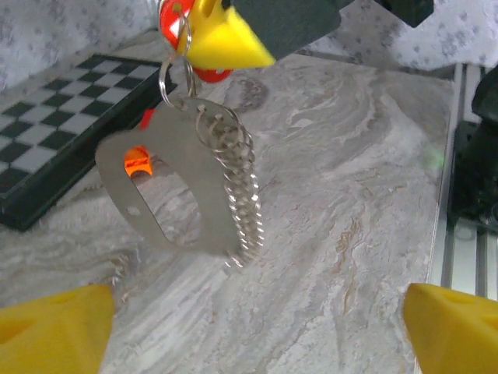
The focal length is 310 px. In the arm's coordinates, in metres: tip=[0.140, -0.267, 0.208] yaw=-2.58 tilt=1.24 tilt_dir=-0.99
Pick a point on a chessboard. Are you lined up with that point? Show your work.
Chessboard: at (52, 130)
Going straight down, the gripper lands: below the picture
Offset right in the picture ≈ -0.292 m
Offset up in the picture ≈ 0.312 m
Picture right, in the arm's axes = (cos(yaw), sin(yaw)) = (cos(-2.58), sin(-2.58)) = (-0.846, -0.533)
Picture up, in the arm's axes = (-sin(yaw), cos(yaw)) = (0.533, -0.846)
Move = offset right · picture right + offset up · picture up = -0.292 · (-0.846, -0.533) + 0.312 · (0.533, -0.846) = (0.413, -0.108) m
New position = tip + move = (0.140, -0.267) + (0.413, -0.108) = (0.553, -0.375) m
Distance to move = √(0.413² + (-0.108)²) = 0.427 m
Lined up (within 0.02 m)? 0.427 ≥ 0.02, so no
